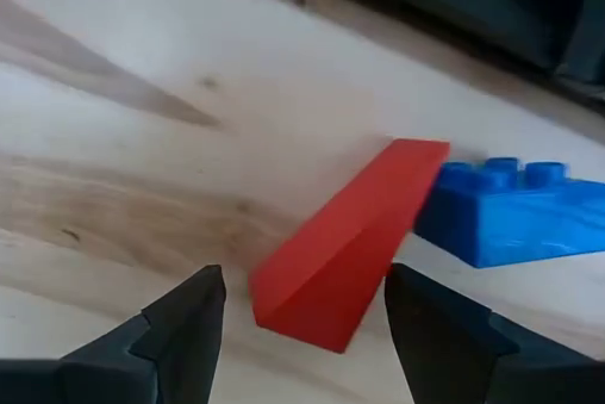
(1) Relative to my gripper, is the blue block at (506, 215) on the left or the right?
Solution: right
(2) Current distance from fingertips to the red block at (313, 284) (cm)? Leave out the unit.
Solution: 1.6
